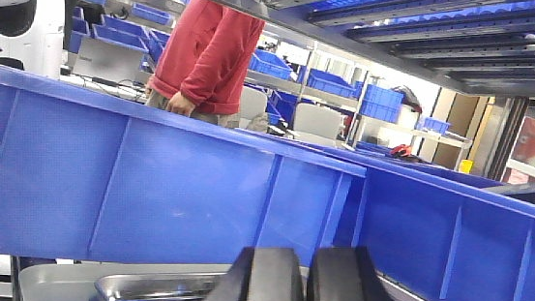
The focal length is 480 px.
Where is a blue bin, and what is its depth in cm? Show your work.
Position in the image: (110, 178)
Opposite edges: (144, 261), (183, 117)
Apparent span = √((183 − 144)² + (261 − 117)²) = 149 px
Physical span ≈ 16.4 cm
Depth = focal length × physical span ÷ apparent span = 480 × 16.4 ÷ 149 = 52.8 cm
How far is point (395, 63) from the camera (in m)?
1.04
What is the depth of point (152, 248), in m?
0.53
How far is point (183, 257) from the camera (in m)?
0.56
